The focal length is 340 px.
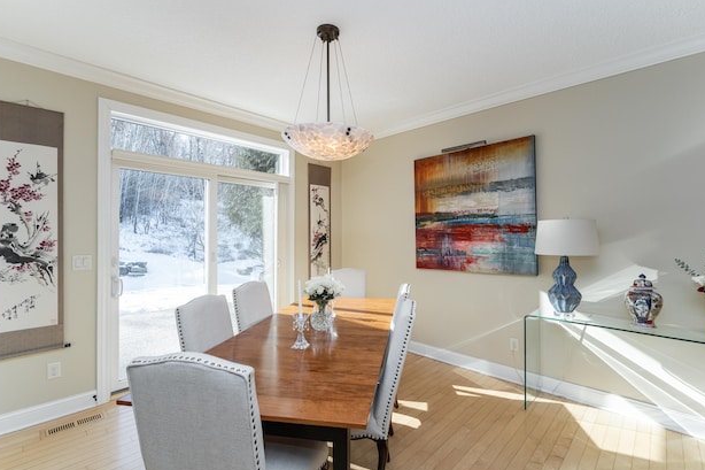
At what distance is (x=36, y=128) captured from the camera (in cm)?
247

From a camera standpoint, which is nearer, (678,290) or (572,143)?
(678,290)

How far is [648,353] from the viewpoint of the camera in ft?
8.24

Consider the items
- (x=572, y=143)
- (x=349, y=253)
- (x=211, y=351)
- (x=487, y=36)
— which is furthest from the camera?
(x=349, y=253)

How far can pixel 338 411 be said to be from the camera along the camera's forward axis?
116cm

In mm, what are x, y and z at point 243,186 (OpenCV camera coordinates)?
(-1204, -534, 3772)

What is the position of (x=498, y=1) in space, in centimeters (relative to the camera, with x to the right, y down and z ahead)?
(83, -131, 192)

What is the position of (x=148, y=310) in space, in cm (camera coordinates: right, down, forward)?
(-185, 69, 309)

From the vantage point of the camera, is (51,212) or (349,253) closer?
(51,212)

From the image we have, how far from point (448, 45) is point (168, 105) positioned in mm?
2474

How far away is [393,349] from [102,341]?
98.4 inches

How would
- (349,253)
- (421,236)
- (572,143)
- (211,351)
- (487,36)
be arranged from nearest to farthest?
(211,351) < (487,36) < (572,143) < (421,236) < (349,253)

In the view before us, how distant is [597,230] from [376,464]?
2.35m

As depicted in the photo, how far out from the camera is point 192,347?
1763 mm

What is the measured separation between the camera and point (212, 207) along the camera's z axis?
3.43 meters

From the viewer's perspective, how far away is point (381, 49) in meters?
2.42

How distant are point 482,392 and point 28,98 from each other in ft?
13.8

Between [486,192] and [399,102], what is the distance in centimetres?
123

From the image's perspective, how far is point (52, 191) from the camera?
2538mm

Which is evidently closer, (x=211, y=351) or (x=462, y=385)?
(x=211, y=351)

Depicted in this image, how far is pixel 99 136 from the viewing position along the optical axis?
274 centimetres

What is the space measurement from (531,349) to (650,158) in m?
1.75

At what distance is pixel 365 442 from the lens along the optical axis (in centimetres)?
224
